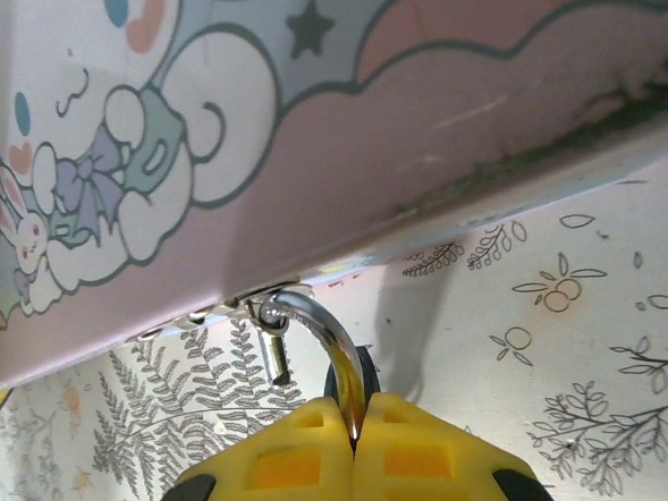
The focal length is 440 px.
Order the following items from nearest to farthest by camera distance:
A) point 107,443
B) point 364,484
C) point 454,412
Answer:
1. point 364,484
2. point 454,412
3. point 107,443

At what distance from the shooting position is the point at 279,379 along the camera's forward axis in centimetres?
14.7

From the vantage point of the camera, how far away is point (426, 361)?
119 millimetres

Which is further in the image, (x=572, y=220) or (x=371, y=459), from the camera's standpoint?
(x=572, y=220)

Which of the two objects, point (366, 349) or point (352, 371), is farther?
point (366, 349)

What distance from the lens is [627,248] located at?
0.09 metres

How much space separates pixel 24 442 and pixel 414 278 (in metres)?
0.29

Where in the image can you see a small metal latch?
(214, 315)

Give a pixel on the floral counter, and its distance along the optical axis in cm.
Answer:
[572, 324], 9.8 cm

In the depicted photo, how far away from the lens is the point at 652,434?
0.297 ft

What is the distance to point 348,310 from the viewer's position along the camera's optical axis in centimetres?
13.3

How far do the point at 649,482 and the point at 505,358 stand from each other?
0.124 feet

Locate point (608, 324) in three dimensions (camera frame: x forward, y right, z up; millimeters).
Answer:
(94, 60, -16)

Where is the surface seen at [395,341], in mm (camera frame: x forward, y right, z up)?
(125, 17, -26)

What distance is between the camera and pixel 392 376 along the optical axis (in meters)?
0.13

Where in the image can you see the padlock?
[326,333]

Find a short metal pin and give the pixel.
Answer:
(279,356)

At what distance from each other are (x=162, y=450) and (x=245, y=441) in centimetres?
14.5

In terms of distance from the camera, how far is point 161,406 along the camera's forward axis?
0.19 m

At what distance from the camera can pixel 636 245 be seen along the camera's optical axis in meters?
0.09

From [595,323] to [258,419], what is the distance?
0.376ft
